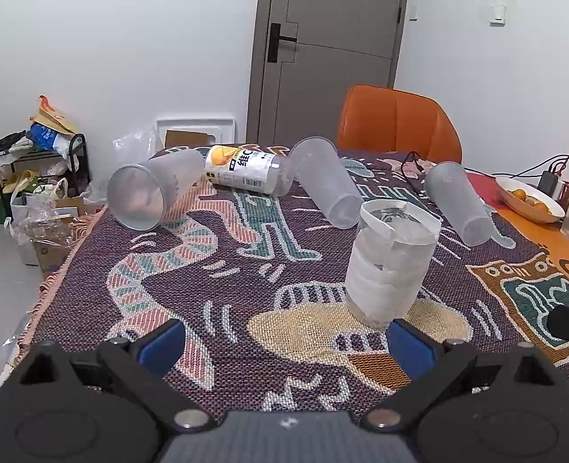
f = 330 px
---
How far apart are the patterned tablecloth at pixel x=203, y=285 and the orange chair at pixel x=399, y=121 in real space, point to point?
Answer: 0.956 metres
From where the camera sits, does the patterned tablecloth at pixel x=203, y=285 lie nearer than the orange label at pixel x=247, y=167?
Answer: Yes
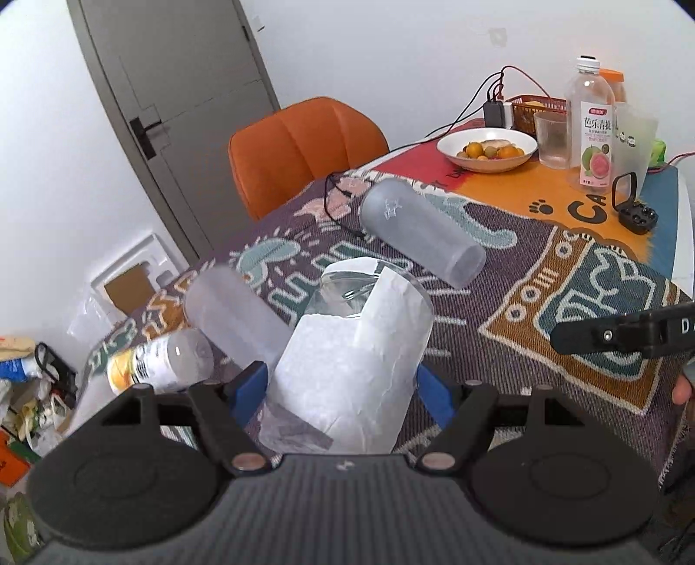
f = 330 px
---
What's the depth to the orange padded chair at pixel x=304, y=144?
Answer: 0.857 metres
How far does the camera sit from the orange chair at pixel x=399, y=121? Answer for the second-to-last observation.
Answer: 1.026 metres
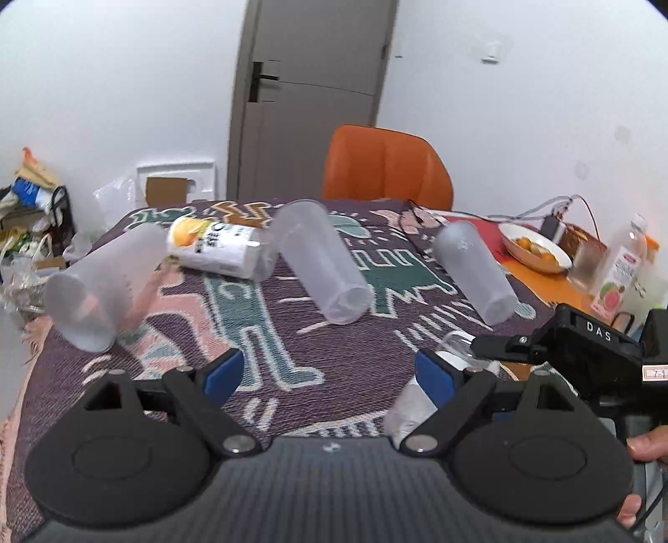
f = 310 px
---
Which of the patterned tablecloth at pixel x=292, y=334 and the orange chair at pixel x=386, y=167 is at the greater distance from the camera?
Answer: The orange chair
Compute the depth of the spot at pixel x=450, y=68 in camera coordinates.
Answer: 1.119 metres
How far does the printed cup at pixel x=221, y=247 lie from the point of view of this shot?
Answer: 0.328 metres
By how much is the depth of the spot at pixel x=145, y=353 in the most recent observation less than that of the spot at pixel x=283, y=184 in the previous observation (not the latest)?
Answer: 0.569 metres
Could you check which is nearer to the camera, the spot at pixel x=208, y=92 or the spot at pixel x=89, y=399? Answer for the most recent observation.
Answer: The spot at pixel x=89, y=399
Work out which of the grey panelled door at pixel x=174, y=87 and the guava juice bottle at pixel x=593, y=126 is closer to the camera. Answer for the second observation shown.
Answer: The guava juice bottle
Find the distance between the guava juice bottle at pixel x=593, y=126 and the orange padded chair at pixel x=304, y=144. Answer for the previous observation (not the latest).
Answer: 0.740 metres
